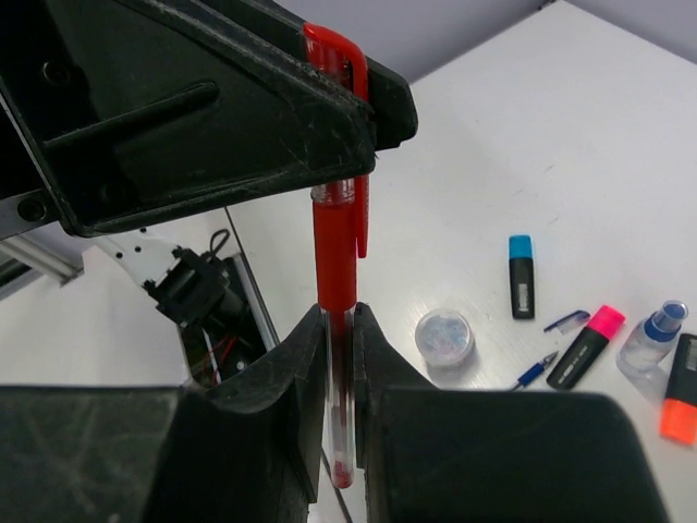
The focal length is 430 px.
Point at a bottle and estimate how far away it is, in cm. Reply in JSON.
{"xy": [651, 340], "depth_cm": 35.3}
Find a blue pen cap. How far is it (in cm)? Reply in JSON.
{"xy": [518, 244], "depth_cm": 51.2}
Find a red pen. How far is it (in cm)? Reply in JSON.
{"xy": [340, 202], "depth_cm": 9.8}
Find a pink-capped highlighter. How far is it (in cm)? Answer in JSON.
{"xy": [606, 324], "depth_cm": 43.8}
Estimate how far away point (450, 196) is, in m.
0.60
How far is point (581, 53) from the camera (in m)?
0.67
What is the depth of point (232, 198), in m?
0.10
